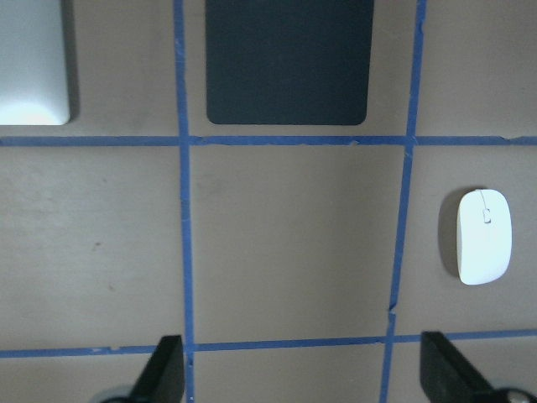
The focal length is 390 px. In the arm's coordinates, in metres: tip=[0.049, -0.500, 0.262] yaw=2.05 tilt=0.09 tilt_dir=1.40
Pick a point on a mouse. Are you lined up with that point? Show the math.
Mouse: at (483, 216)
Spot straight below the gripper: (263, 214)
Offset right in the image ≈ 0.237 m
Offset up in the image ≈ -0.007 m
Image right, in the arm's axes = (cos(yaw), sin(yaw)) = (cos(2.05), sin(2.05)) = (-0.461, 0.887)
Image up, in the arm's axes = (-sin(yaw), cos(yaw)) = (-0.887, -0.461)
Move = offset right × image right + offset up × image up = 0.237 × (-0.461, 0.887) + (-0.007) × (-0.887, -0.461) = (-0.103, 0.213) m
New position = tip + move = (0.049, -0.500) + (-0.103, 0.213) = (-0.054, -0.287) m
Distance to move = √((-0.103)² + 0.213²) = 0.237 m
Lined up (within 0.02 m)? 0.237 ≥ 0.02, so no
